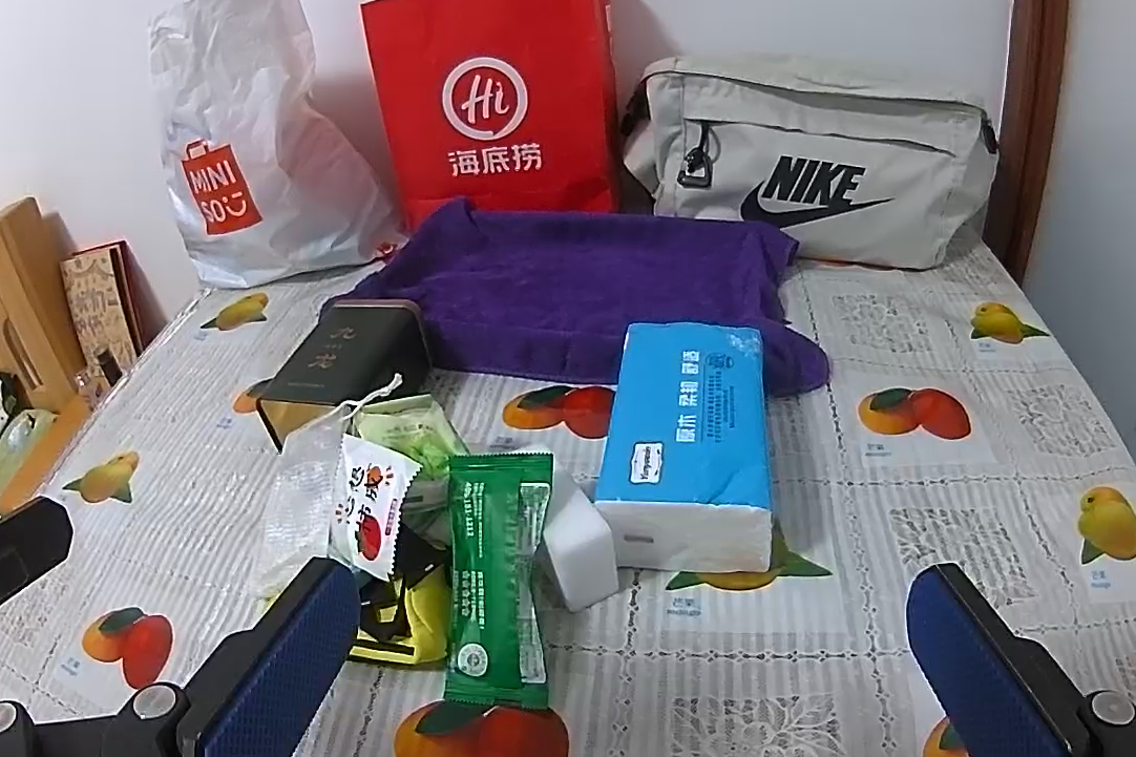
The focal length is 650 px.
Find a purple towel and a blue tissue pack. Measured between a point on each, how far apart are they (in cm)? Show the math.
Purple towel: at (518, 293), depth ≈ 56.8 cm
Blue tissue pack: at (687, 472), depth ≈ 31.9 cm
Offset across the image ≈ 17.9 cm
Depth offset = 56.8 - 31.9 = 24.9 cm
Straight-line distance = sqrt(offset across the image^2 + depth offset^2) = sqrt(17.9^2 + 24.9^2) = 30.7 cm
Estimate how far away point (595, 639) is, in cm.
30.7
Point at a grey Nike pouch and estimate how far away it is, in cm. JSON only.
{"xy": [868, 169], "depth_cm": 55.3}
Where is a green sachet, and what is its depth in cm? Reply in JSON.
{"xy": [501, 497], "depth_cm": 30.7}
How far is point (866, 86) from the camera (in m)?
0.550
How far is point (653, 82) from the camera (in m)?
0.579
